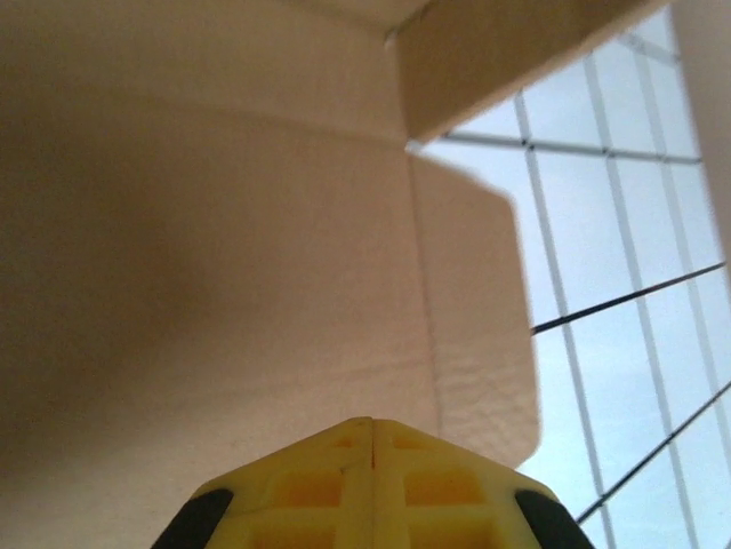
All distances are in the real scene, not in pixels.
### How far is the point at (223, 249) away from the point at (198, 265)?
0.010 m.

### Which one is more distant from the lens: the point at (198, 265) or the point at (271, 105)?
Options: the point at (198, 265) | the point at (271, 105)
the point at (271, 105)

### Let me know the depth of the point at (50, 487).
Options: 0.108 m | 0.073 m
0.108 m

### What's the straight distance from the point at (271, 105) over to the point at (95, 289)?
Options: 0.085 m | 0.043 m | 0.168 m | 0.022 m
0.085 m

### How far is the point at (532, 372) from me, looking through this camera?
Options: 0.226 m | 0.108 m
0.226 m

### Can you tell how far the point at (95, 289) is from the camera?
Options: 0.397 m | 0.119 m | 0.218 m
0.119 m

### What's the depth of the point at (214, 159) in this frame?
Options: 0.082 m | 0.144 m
0.144 m

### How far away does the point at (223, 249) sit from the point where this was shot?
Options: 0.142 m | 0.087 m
0.142 m

